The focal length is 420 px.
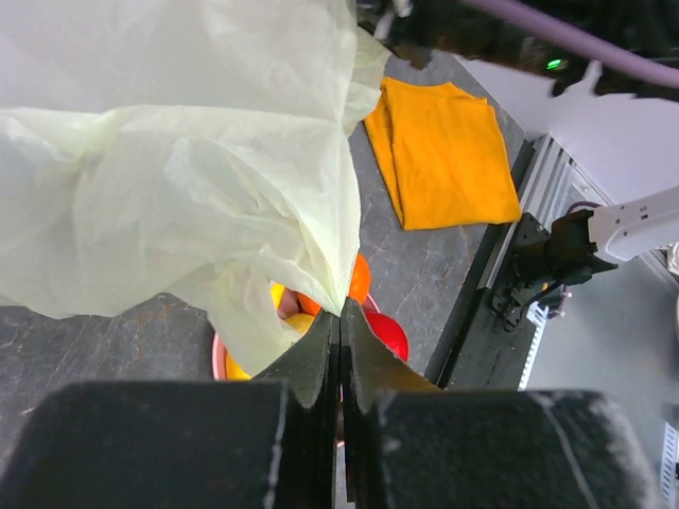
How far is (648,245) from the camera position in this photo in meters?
0.481

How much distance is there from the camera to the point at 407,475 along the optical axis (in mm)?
30

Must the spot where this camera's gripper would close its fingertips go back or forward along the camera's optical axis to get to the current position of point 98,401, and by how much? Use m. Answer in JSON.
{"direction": "back", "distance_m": 0.117}

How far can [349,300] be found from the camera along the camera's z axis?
0.462 ft

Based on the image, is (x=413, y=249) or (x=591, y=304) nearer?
(x=413, y=249)

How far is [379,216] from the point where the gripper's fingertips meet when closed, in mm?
416

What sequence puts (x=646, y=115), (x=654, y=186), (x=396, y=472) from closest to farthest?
(x=396, y=472), (x=646, y=115), (x=654, y=186)

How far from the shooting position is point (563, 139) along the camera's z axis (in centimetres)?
79.6

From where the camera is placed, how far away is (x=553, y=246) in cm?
57.9

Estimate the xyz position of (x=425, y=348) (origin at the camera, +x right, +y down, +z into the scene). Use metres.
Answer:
(0.105, 0.120, 0.540)

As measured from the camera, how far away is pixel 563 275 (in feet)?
1.876

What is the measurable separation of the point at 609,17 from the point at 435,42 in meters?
0.104

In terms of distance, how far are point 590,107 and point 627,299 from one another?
367mm

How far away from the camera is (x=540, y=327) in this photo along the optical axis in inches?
25.65

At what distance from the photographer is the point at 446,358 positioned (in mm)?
558

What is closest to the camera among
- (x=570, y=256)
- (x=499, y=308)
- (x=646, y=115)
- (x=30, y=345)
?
(x=30, y=345)

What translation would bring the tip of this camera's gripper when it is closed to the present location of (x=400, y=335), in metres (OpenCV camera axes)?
(0.060, 0.066, 0.292)

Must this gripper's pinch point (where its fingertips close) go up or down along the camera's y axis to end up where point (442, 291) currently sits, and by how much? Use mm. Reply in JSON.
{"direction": "down", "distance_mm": 30}

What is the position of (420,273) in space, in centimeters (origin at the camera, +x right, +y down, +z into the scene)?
(10.2, 2.3, 56.8)

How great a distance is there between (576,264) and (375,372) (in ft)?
1.835

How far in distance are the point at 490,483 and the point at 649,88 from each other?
0.304 m

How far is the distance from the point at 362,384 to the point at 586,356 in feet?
2.438

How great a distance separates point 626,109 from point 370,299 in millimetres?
578

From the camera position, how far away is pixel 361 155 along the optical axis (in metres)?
0.568

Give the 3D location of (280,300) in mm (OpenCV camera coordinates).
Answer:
(-67, 46, 431)

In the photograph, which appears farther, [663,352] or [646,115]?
[663,352]

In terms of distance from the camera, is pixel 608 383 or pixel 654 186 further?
pixel 654 186
